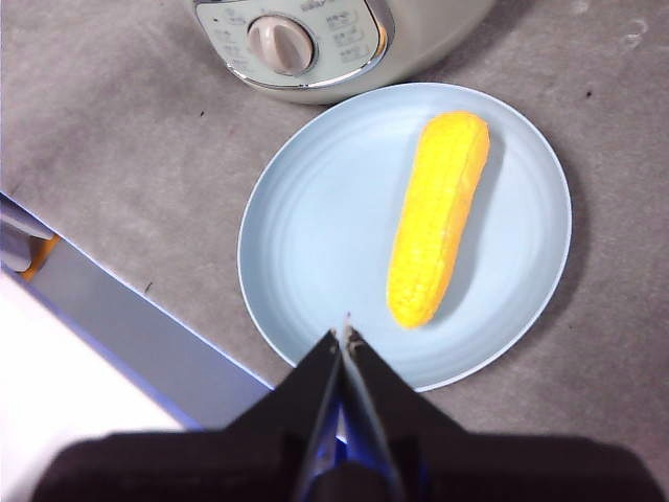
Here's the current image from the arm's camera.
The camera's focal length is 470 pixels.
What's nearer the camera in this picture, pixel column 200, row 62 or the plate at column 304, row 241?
plate at column 304, row 241
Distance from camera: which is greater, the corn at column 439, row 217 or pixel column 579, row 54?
pixel column 579, row 54
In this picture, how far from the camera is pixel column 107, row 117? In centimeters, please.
45.7
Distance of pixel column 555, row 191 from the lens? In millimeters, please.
258
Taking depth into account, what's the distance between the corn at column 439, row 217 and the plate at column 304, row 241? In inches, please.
4.0
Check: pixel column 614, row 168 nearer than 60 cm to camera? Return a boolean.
True
